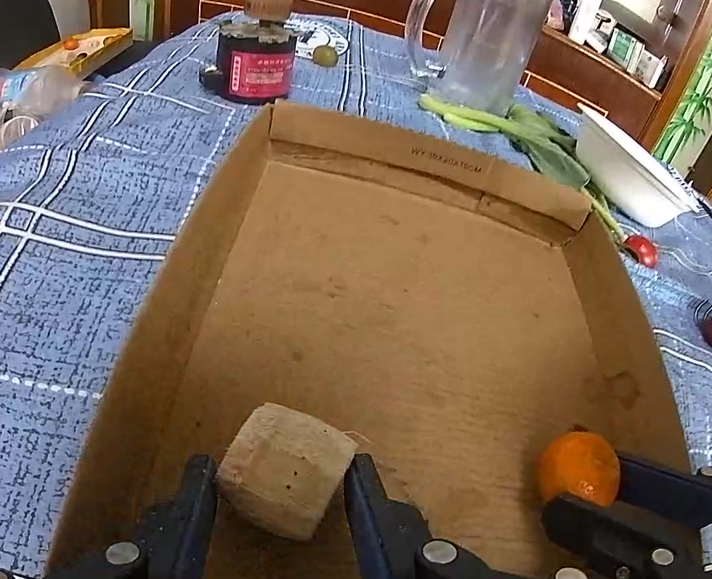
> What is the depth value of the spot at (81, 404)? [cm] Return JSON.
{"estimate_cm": 12.8}
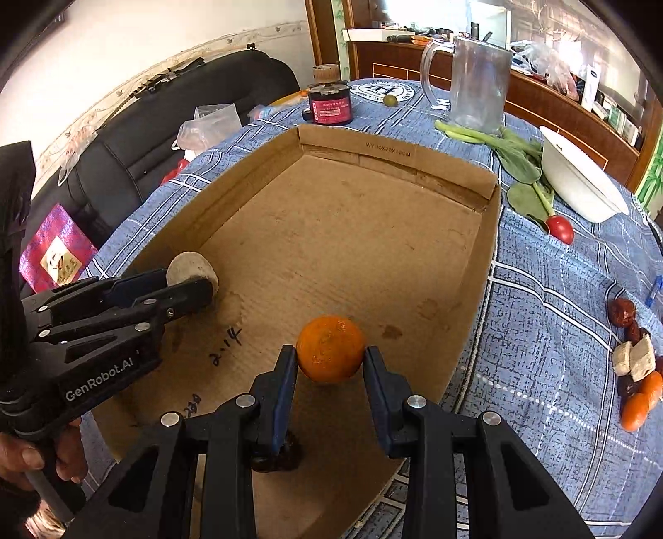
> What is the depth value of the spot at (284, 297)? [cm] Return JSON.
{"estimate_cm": 16.0}
